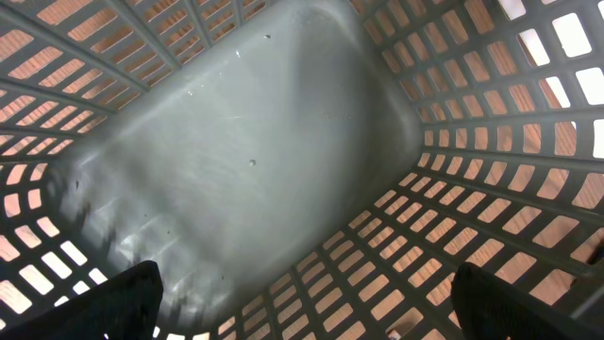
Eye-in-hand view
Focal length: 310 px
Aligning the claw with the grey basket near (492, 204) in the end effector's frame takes 6.1 in right and 2.5 in down.
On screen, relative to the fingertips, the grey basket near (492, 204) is higher.
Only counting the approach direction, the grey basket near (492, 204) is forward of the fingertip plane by 5.6 in.
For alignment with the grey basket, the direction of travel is right.
